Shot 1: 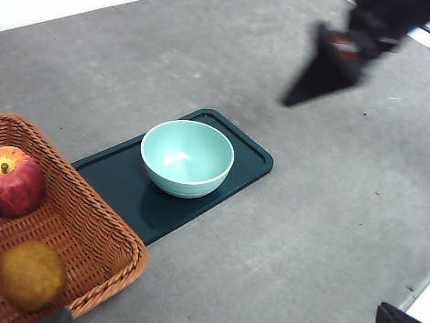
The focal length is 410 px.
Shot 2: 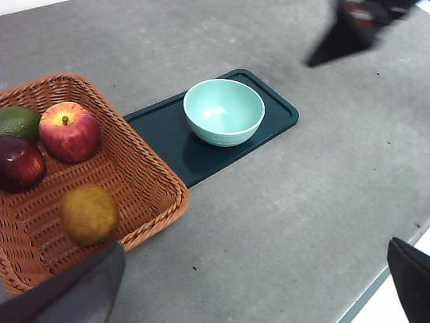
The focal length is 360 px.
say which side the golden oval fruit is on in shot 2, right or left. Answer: left
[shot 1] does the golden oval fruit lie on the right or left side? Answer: left
